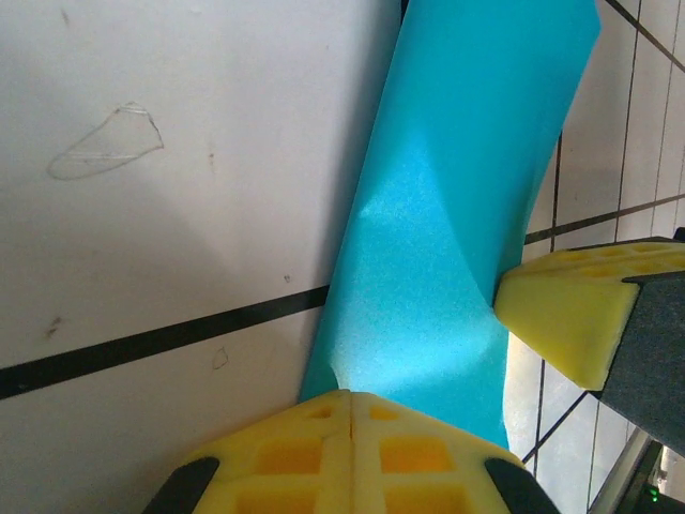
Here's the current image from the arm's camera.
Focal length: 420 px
how far away is the paper at (460, 214) from the camera in this shot
approx. 4.7 in
how far away is point (88, 258) from the camera in this shot
approx. 2.3 in
how far away is point (425, 139) from the camera in this shot
approx. 4.0 in
how far away is point (315, 75) from the camera in this shot
approx. 3.2 in
how far away is point (248, 262) from the camera in this shot
approx. 3.0 in
how far away is point (461, 54) from the camera in this shot
approx. 4.3 in
how far is point (248, 262) from the paper at (460, 214) in real life
approx. 2.7 in
